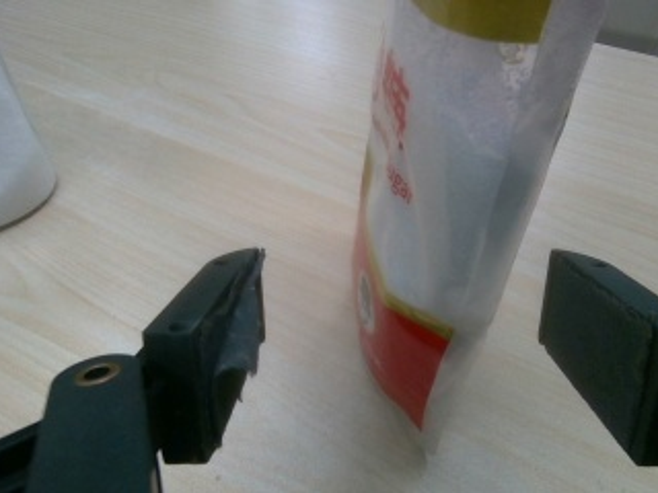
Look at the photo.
Q: Work out how far the pouch at (451, 206) is from point (515, 38). Report lengths in centimetres. Answer in JSON.
A: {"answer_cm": 3.3}
Q: Work out how far point (124, 40) is from point (585, 190). Report lengths in centimetres. Answer in JSON.
A: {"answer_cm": 40.4}
Q: Work out how far point (572, 457) is from point (478, 99). Report lengths in centimetres. Answer in JSON.
A: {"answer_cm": 14.5}
Q: Work out how far point (504, 450) is from point (33, 196). Report lengths in centimetres. Answer in JSON.
A: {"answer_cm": 24.6}
Q: From where the camera stands, is point (515, 38) or the pouch at (451, 206) closer? Answer in JSON.
A: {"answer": "point (515, 38)"}
Q: Along the optical axis, what's the offset from point (504, 450) to point (33, 196)? Report lengths in centimetres. Answer in JSON.
A: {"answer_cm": 8.0}
Q: Estimate the distance between the camera and point (124, 40). Report lengths in centimetres. Answer in JSON.
A: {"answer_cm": 41.6}
Q: What distance separates point (585, 190) from the camera? Report lengths in centimetres. Answer in JSON.
A: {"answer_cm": 27.1}
